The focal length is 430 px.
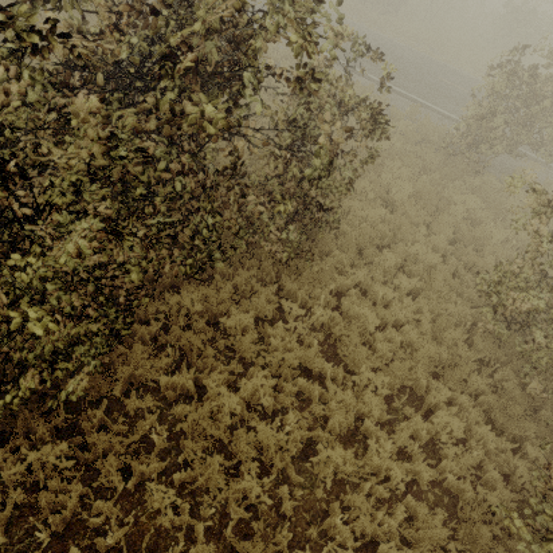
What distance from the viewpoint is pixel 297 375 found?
267 inches

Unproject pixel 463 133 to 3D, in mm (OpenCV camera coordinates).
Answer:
(5819, -4430, 12926)

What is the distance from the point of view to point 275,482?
5457mm

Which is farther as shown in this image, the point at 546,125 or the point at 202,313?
the point at 546,125

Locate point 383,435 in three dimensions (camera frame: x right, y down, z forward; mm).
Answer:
(1564, 2300, 6215)

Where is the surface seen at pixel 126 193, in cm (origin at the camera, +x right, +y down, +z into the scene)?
(-157, -88, 461)

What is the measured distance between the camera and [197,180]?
507cm

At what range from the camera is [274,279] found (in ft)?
26.0

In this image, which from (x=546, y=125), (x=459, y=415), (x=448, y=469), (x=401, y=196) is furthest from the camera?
(x=546, y=125)

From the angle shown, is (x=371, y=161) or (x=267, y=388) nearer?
(x=267, y=388)

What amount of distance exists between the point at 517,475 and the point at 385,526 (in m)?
2.38

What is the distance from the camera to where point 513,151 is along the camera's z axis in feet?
44.2

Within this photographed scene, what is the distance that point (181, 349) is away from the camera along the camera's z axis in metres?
6.75

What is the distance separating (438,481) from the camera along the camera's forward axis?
615cm

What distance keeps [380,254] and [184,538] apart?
6466 mm

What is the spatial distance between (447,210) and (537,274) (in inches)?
198

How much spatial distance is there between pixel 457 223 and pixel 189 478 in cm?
881

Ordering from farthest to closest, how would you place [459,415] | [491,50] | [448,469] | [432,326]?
[491,50] > [432,326] > [459,415] > [448,469]

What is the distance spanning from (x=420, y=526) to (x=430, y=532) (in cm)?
28

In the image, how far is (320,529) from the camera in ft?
17.7

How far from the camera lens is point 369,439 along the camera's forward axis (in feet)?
19.7

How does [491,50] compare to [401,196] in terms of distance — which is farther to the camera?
[491,50]

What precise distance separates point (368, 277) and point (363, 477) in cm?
392
